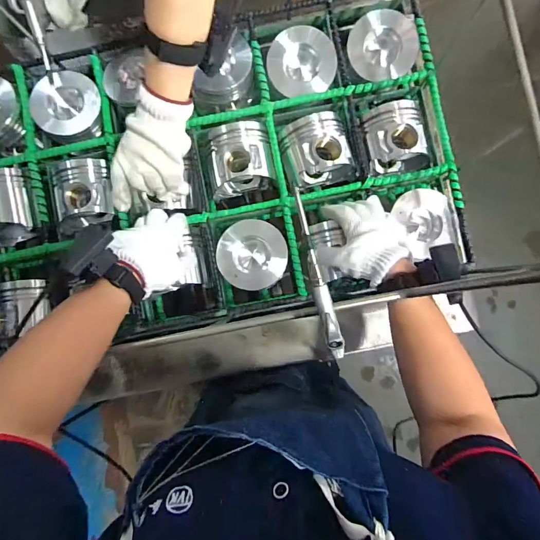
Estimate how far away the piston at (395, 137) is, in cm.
58.7
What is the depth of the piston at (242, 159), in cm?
59.2
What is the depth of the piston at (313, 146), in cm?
58.9
